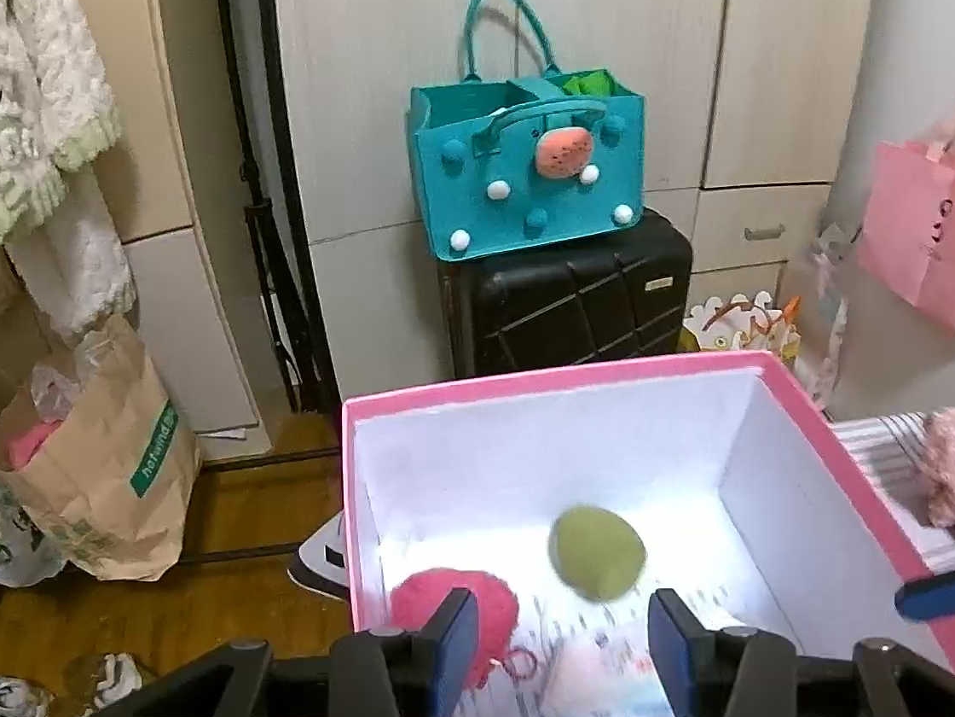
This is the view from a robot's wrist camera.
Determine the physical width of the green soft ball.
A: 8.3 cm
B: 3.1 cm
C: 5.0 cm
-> C
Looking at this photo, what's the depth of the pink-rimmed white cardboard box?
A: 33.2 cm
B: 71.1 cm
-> A
